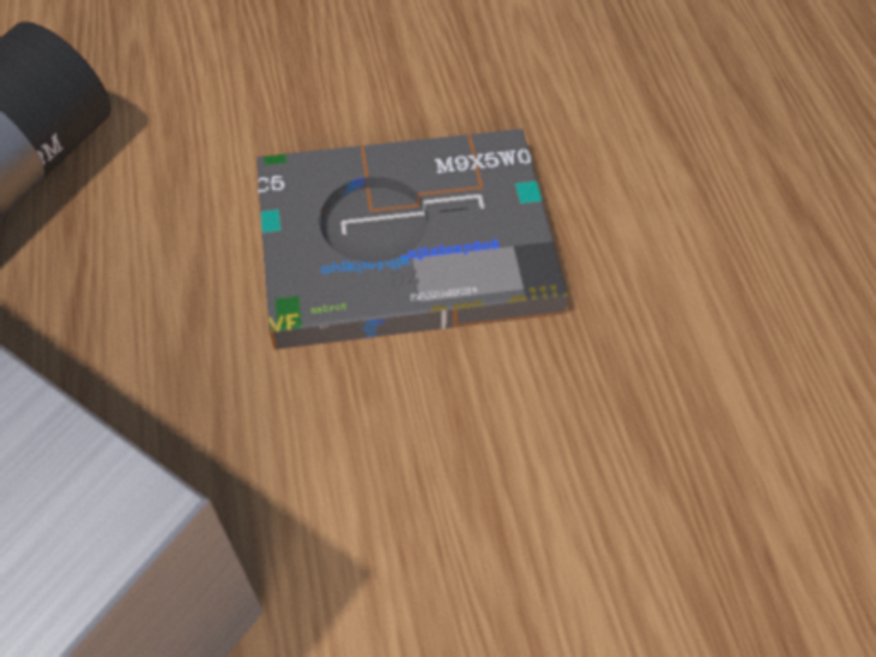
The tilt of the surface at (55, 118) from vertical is 19°.
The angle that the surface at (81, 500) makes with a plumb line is 90°.
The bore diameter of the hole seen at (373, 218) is 28 mm.
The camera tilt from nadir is 32°.
